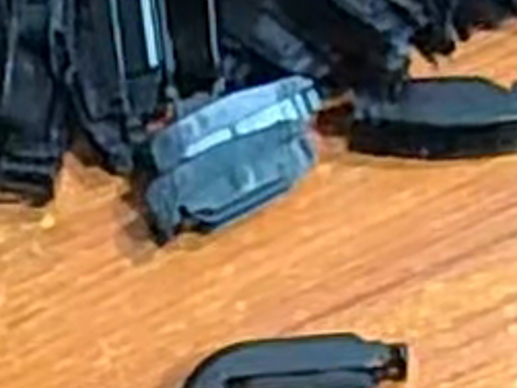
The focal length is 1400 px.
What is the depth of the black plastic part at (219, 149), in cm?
37.6
